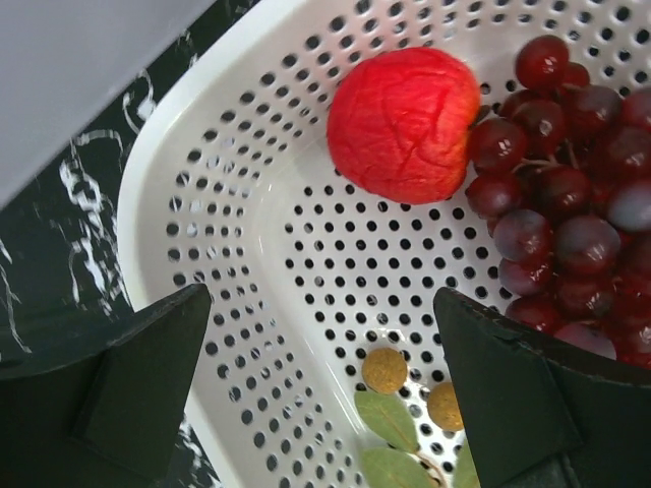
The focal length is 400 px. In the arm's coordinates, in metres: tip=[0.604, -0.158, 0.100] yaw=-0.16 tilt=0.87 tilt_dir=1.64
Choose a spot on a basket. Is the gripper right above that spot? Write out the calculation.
Basket: at (321, 271)
Spot straight below the gripper: (358, 278)
Error right in the picture ≈ -0.022 m
Error up in the picture ≈ 0.004 m
Picture right, in the arm's axes = (cos(yaw), sin(yaw)) = (cos(-0.16), sin(-0.16)) = (0.987, -0.159)
Picture up, in the arm's axes = (-sin(yaw), cos(yaw)) = (0.159, 0.987)
Move = error right · picture right + error up · picture up = -0.022 · (0.987, -0.159) + 0.004 · (0.159, 0.987) = (-0.021, 0.007) m
Goal = tip + move = (0.604, -0.158) + (-0.021, 0.007) = (0.583, -0.151) m
Distance to move = √((-0.021)² + 0.007²) = 0.022 m
Lined up (within 0.02 m)? 0.022 ≥ 0.02, so no
